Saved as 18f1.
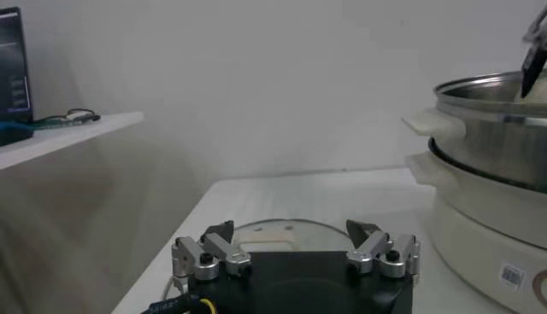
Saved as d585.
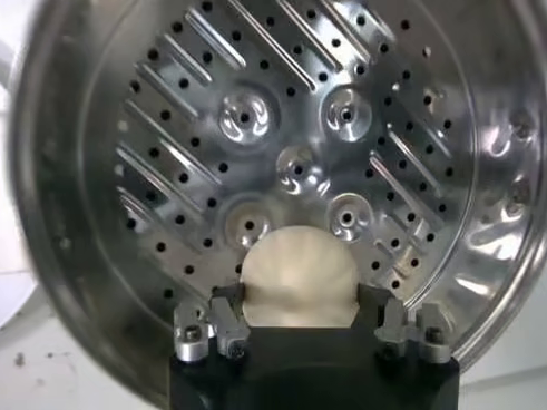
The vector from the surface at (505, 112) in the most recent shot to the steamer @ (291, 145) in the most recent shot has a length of 147 mm.
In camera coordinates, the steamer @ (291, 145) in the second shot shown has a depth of 251 mm.
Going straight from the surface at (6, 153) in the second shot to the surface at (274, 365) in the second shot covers 146 mm.
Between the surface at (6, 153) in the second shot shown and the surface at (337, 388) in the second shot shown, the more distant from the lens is the surface at (6, 153) in the second shot shown.
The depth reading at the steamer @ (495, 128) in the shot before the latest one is 248 mm.
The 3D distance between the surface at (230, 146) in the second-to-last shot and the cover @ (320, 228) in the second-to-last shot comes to 349 mm.
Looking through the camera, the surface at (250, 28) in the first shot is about 627 mm away.
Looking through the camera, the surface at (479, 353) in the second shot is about 220 mm away.
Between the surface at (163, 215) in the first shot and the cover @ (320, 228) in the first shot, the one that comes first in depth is the cover @ (320, 228) in the first shot.
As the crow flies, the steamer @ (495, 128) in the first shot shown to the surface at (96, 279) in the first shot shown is 1138 mm.
